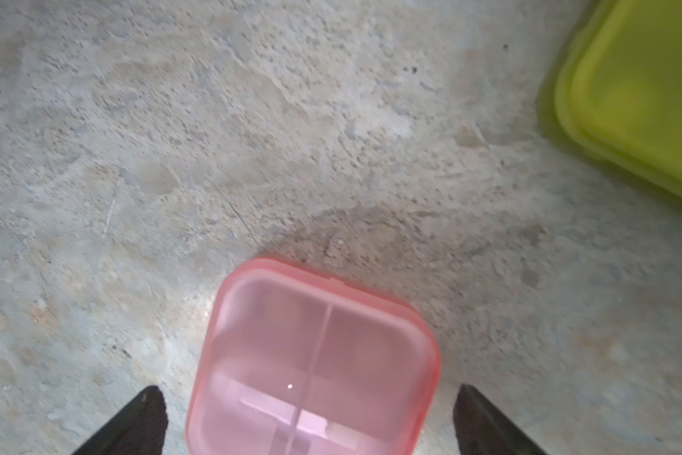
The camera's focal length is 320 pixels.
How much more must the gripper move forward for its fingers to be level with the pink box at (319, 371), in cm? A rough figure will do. Around 2 cm.
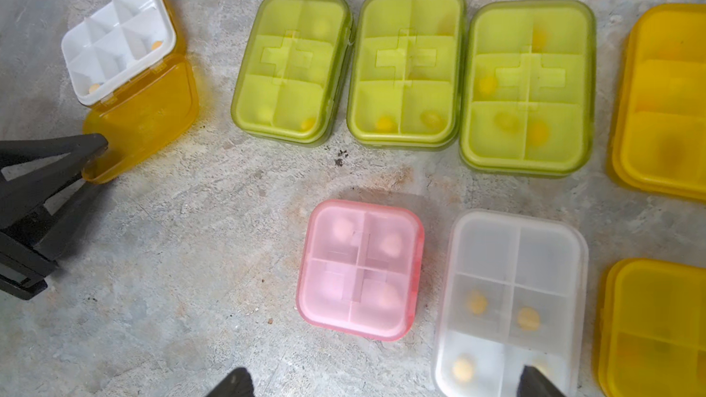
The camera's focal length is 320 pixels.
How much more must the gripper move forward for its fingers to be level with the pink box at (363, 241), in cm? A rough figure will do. Around 10 cm.
